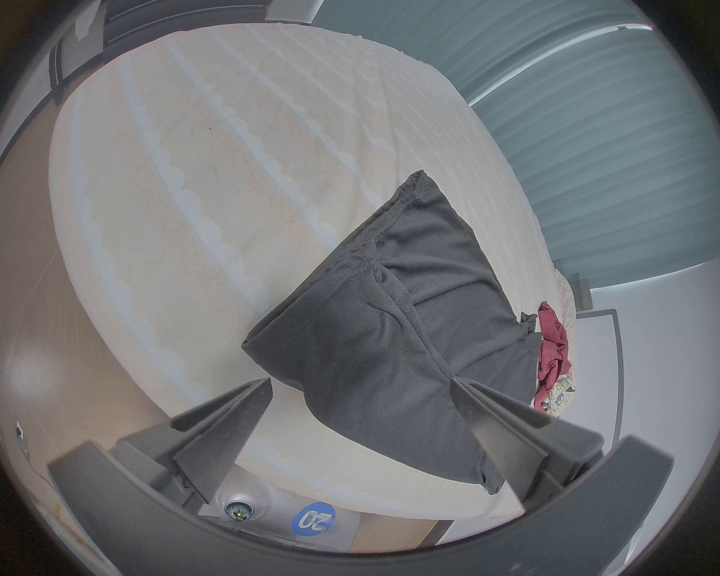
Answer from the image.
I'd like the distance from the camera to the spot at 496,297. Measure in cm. 31.1 cm, roughly.
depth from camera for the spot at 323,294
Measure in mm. I'd say 148 mm.
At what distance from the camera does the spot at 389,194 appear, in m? I'd estimate 0.213 m.
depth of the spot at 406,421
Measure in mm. I'd estimate 163 mm.
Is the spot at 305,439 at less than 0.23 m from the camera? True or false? true
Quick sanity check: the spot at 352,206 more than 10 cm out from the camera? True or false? true
